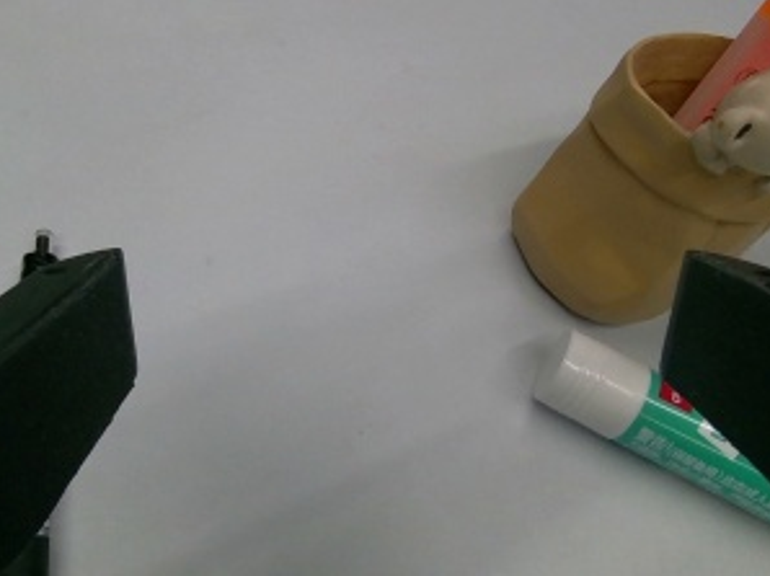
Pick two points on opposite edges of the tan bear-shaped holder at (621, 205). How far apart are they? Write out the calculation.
Physical size ≈ 6.4 cm
Edges: (581, 122), (746, 246)
Size in the image = sqrt((746 - 581)^2 + (246 - 122)^2) = 206 px
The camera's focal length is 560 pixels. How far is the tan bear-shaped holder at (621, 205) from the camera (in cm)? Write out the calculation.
Distance from the camera = focal length * physical size / size in the image = 560 * 6.4 / 206 = 17.4 cm
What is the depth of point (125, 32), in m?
0.27
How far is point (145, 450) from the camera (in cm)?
15.5
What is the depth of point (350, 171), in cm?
23.5
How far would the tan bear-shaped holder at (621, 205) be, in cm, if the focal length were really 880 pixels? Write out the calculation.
Distance from the camera = focal length * physical size / size in the image = 880 * 6.4 / 206 = 27.3 cm
